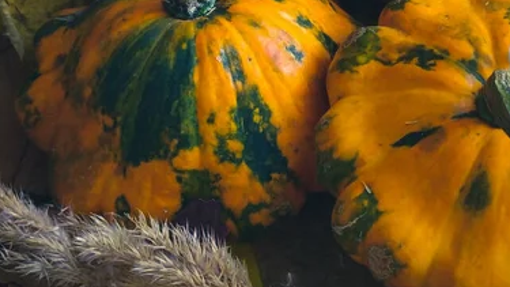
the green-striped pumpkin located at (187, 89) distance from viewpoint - 0.41 metres.
